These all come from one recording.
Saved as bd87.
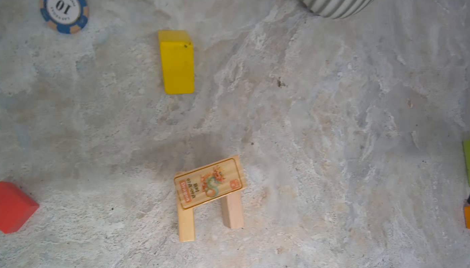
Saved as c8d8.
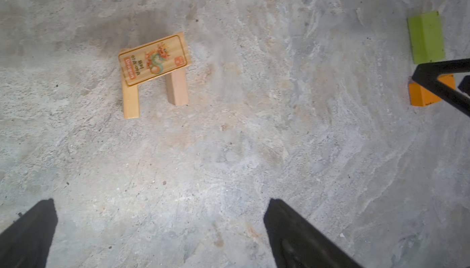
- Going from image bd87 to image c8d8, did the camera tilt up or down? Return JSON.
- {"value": "down"}
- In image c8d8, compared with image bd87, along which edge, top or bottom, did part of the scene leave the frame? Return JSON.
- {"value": "top"}
